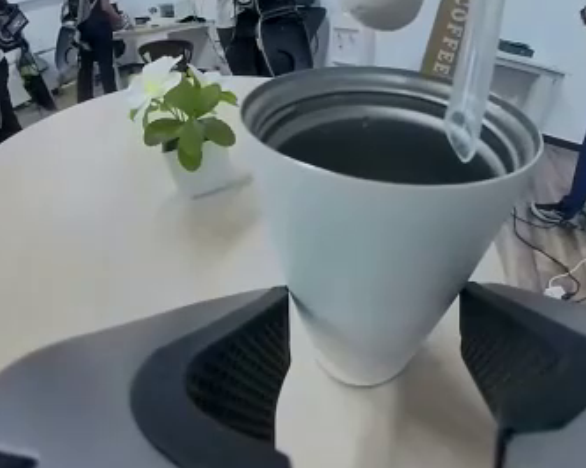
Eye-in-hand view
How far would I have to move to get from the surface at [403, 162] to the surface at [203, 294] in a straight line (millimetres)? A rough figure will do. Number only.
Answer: 203
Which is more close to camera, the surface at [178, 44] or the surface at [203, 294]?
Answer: surface at [203, 294]
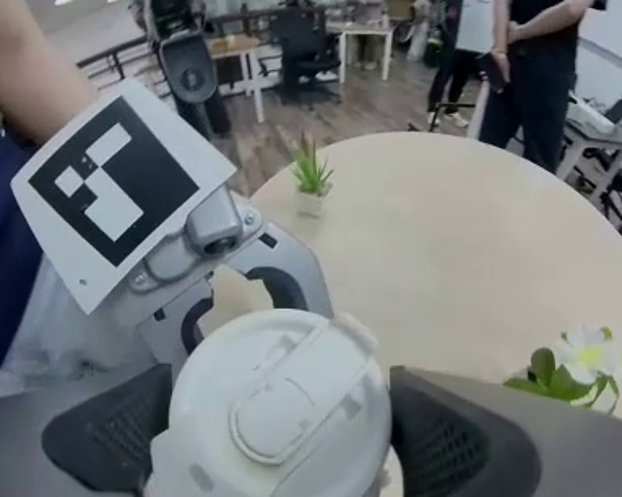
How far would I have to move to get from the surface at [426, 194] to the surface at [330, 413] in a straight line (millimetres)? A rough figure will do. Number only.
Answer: 452
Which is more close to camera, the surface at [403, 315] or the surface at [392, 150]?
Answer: surface at [403, 315]
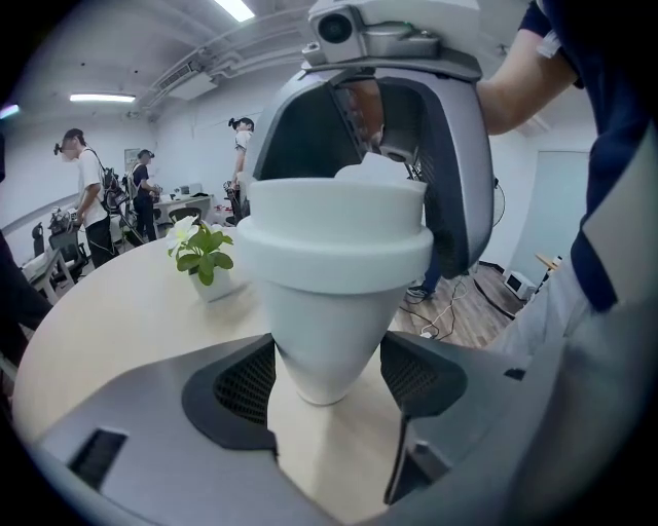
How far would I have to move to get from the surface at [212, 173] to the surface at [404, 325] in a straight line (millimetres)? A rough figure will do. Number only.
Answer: 3783
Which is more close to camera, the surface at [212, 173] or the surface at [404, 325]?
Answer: surface at [404, 325]
